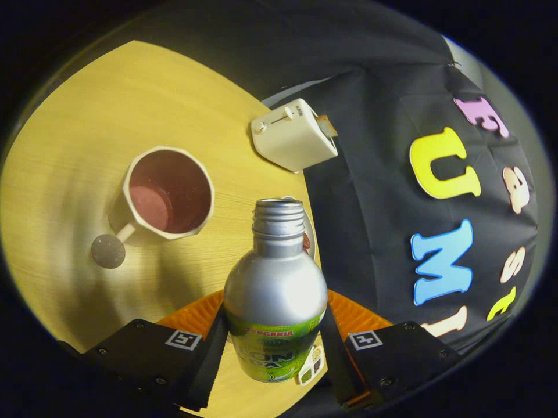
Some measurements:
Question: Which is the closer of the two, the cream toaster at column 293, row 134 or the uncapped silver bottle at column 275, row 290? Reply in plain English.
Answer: That would be the uncapped silver bottle.

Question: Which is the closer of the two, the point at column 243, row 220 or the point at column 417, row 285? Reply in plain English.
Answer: That would be the point at column 243, row 220.

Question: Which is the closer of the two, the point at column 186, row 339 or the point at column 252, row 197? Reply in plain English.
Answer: That would be the point at column 186, row 339.

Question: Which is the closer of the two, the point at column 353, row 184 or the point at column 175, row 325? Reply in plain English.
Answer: That would be the point at column 175, row 325.

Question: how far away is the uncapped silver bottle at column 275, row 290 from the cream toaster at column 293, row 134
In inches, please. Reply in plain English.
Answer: About 15.3 inches.

